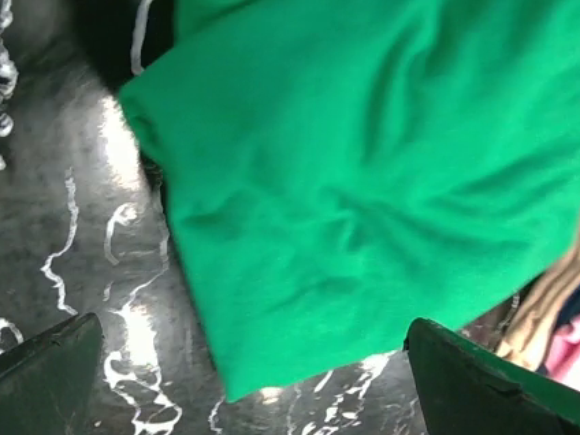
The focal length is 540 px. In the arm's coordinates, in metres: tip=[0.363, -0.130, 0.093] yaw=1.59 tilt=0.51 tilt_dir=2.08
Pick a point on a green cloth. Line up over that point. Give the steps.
Green cloth: at (363, 118)
Spot straight below the gripper: (187, 226)
Offset right in the image ≈ 0.066 m
Offset up in the image ≈ 0.033 m
Image right, in the arm's axes = (cos(yaw), sin(yaw)) = (cos(1.59), sin(1.59)) = (-0.019, 1.000)
Image up, in the arm's axes = (-sin(yaw), cos(yaw)) = (-1.000, -0.019)
Move = offset right * image right + offset up * image up = 0.066 * (-0.019, 1.000) + 0.033 * (-1.000, -0.019) = (-0.034, 0.065) m
Goal = tip + move = (0.363, -0.130) + (-0.034, 0.065) = (0.329, -0.065) m
Length of the move = sqrt((-0.034)^2 + 0.065^2) = 0.073 m
Already lined up (within 0.02 m)? 0.073 >= 0.02, so no
